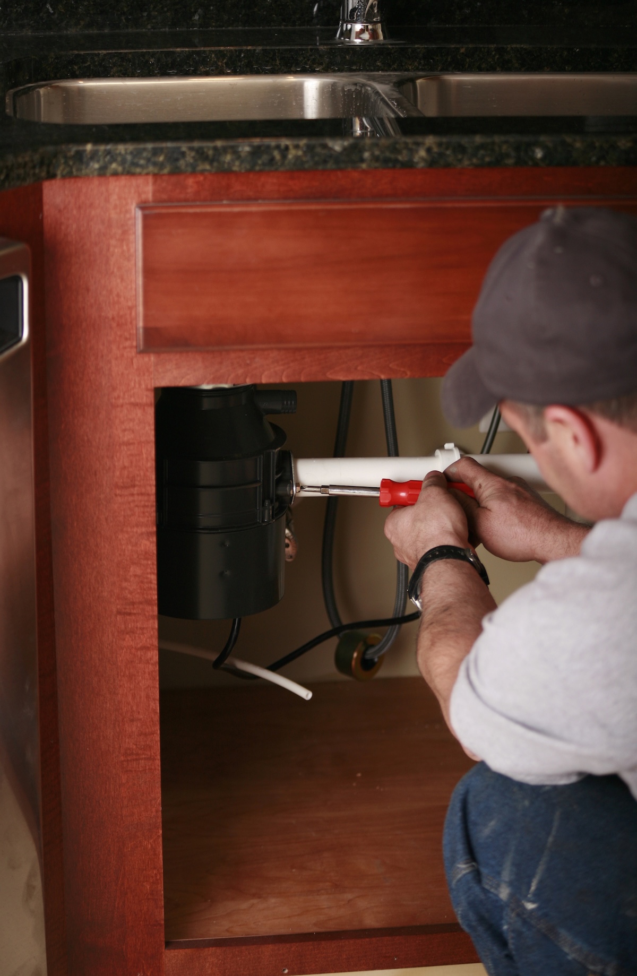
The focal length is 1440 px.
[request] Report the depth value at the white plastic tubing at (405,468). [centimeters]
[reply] 155.6 cm
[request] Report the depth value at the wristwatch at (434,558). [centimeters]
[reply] 138.5 cm
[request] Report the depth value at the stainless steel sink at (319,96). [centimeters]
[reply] 179.2 cm
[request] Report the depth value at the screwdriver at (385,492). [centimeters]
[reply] 150.8 cm
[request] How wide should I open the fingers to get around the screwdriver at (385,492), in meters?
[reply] 0.031 m
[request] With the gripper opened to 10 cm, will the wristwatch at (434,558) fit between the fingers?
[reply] yes
